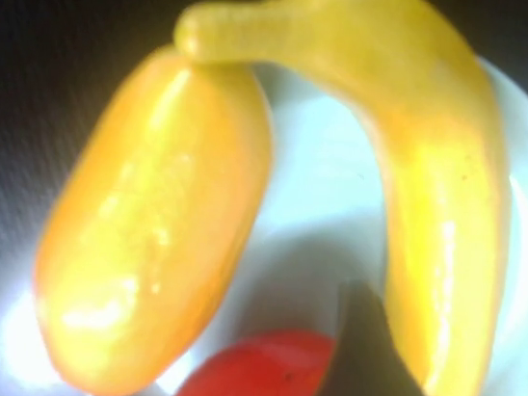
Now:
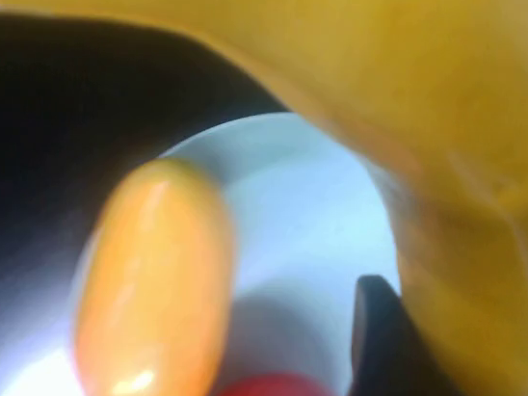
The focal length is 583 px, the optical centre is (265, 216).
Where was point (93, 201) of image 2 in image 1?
[114, 68]
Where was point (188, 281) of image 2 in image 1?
[192, 193]
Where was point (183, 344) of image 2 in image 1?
[170, 272]
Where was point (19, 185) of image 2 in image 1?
[28, 25]
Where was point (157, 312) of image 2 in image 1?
[144, 223]
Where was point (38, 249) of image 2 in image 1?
[38, 111]
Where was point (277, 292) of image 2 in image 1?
[318, 239]
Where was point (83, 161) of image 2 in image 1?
[110, 11]
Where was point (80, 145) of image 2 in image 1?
out of view
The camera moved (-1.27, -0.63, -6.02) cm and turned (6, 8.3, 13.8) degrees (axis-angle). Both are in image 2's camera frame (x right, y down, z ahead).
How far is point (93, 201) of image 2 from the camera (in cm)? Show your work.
In image 1: (114, 68)
Lens distortion: small
With the camera's turn undone = (114, 68) rotated by (-6, -8.3, -13.8) degrees = (-1, 177)
Disparity in x = -1 − 93 = -94 px
Pixels from centre = -1 − 265 = -266 px
Depth = (focal length × move right − pixels from centre × move ahead) / disparity = (583 × (-1.27) − (-266) × (-6.02)) / (-94) = (-740.41 − 1601.32) / (-94) = -2341.73 / (-94) = 24.9 cm
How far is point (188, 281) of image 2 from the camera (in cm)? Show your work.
In image 1: (192, 193)
Lens distortion: small
With the camera's turn undone = (192, 193) rotated by (-6, -8.3, -13.8) degrees = (108, 283)
Disparity in x = 108 − 188 = -80 px
Pixels from centre = 108 − 265 = -157 px
Depth = (focal length × move right − pixels from centre × move ahead) / disparity = (583 × (-1.27) − (-157) × (-6.02)) / (-80) = (-740.41 − 945.14) / (-80) = -1685.55 / (-80) = 21.1 cm
